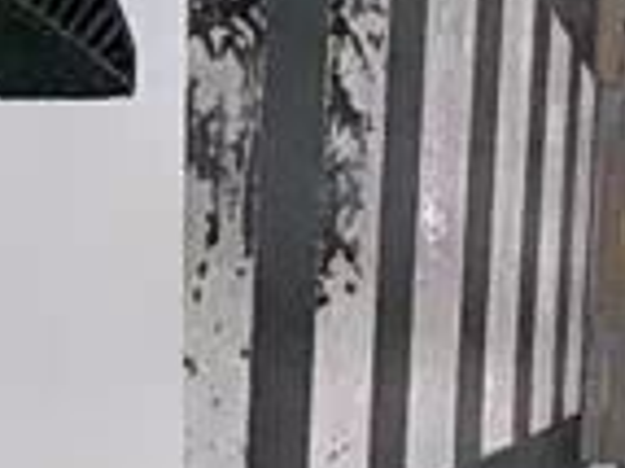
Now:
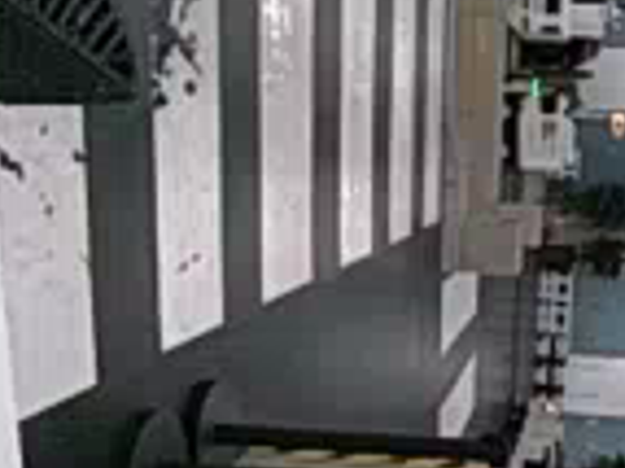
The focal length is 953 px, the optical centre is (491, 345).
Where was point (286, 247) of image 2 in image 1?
[429, 437]
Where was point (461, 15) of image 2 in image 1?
[604, 216]
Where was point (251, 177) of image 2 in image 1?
[401, 369]
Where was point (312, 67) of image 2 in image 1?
[463, 266]
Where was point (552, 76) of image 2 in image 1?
out of view
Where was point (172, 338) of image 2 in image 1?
out of view
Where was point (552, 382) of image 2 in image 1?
out of view
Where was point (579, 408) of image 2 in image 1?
out of view
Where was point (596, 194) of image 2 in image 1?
out of view
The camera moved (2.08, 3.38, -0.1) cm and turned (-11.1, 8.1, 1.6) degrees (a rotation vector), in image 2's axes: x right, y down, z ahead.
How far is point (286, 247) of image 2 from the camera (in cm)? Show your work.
In image 1: (429, 437)
Lens distortion: small
Without the rotation = (429, 437) rotated by (11.1, -8.1, -1.6) degrees = (291, 255)
Disparity in y = 255 − 247 = 8 px, too small to triangulate
Depth ≈ 337.2 cm
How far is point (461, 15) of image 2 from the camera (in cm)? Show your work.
In image 1: (604, 216)
Lens distortion: small
Without the rotation = (604, 216) rotated by (11.1, -8.1, -1.6) degrees = (464, 20)
Disparity in y = 20 − 15 = 5 px, too small to triangulate
Depth ≈ 664.8 cm
